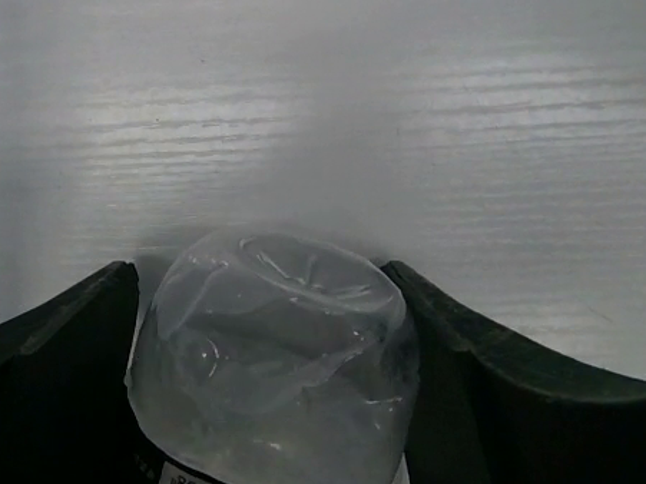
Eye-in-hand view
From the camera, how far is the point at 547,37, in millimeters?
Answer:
Roughly 145 mm.
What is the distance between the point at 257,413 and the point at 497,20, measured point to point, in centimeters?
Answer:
About 11.3 cm.
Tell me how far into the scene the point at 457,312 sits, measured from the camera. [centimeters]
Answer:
About 10.8 cm.
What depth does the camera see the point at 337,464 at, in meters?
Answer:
The camera is 0.103 m from the point at 337,464.
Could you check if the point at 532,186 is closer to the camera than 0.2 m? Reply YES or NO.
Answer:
YES
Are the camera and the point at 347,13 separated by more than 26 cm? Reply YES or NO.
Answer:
NO
